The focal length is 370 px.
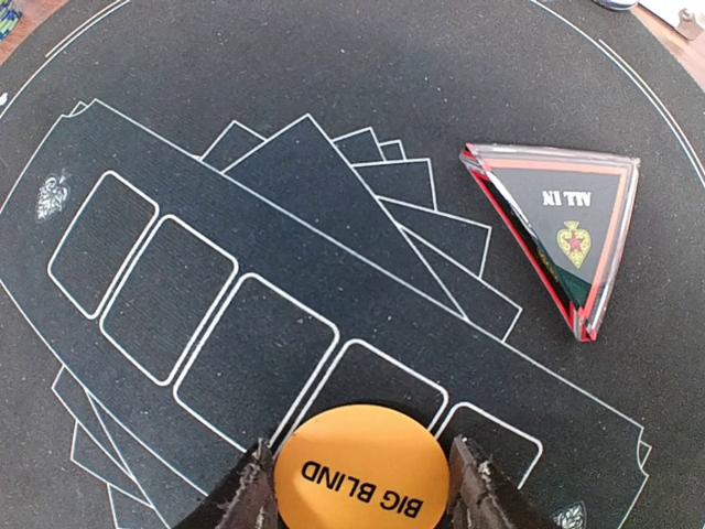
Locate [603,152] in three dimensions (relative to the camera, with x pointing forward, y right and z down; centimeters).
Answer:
(11.5, 9.1, -4.1)

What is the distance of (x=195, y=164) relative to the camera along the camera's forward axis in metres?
0.113

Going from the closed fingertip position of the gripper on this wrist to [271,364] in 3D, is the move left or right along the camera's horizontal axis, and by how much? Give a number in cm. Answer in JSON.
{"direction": "left", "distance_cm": 2.6}

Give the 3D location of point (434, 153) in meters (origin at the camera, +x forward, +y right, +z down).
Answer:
(0.114, 0.024, -0.034)

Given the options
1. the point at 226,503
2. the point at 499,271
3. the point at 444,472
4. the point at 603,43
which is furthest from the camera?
the point at 603,43

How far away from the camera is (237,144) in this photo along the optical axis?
11.5cm

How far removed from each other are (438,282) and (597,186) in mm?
65

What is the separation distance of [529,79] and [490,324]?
94 millimetres

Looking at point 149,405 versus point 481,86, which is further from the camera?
point 481,86

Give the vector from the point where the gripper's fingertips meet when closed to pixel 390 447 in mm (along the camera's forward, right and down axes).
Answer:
(-6, 7, -8)

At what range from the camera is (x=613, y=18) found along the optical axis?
133 mm

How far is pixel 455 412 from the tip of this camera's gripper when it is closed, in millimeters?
29

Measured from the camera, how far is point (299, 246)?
107mm

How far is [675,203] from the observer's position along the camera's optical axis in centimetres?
11.0

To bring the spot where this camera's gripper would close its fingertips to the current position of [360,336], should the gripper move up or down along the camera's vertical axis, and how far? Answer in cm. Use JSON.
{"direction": "up", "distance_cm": 3.4}

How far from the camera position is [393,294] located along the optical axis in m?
0.104

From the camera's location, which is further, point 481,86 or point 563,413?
point 481,86

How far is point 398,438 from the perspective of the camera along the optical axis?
0.285ft

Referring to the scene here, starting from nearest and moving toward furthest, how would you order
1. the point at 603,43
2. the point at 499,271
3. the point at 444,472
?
the point at 444,472
the point at 499,271
the point at 603,43

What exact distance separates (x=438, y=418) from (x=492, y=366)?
21 mm

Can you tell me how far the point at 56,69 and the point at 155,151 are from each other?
100 millimetres

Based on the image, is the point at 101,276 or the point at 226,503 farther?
the point at 101,276

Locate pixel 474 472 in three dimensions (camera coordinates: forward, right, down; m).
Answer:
(0.072, 0.026, 0.047)

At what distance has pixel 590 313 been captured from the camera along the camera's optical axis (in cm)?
9.5

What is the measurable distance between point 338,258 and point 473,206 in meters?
0.044

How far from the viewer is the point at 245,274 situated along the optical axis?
0.105m

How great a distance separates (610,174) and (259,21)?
0.480 ft
